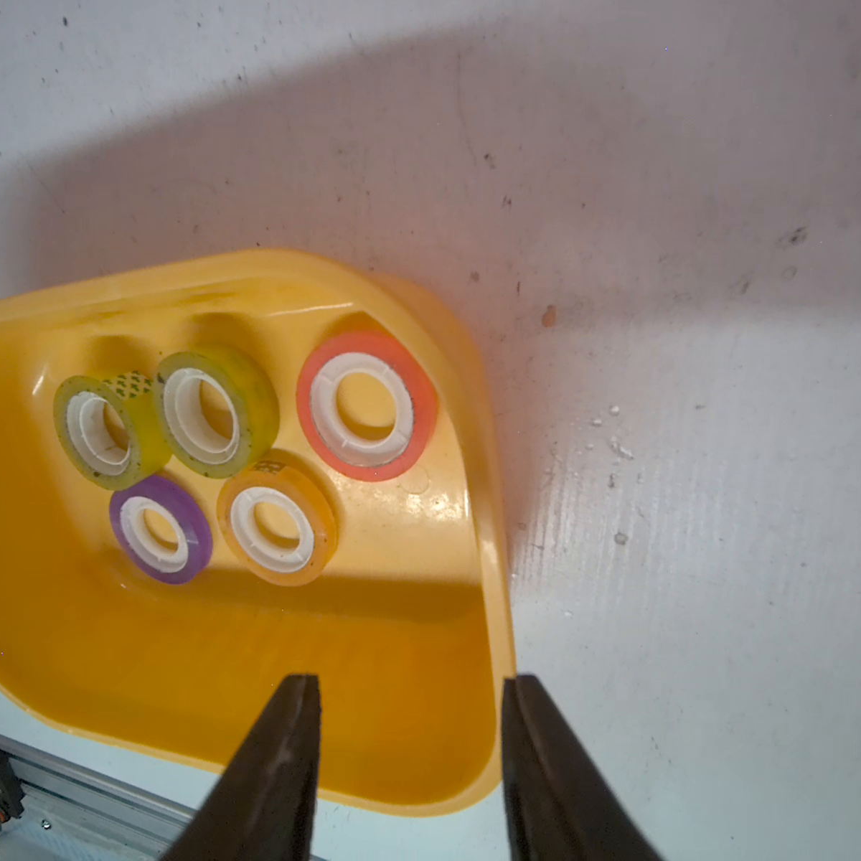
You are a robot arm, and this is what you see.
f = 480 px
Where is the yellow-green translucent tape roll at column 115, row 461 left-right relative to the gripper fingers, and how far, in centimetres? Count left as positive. 13.5
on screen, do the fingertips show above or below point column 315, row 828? above
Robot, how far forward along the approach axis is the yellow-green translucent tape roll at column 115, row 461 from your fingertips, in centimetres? 11.7
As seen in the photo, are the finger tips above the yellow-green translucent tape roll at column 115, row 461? no
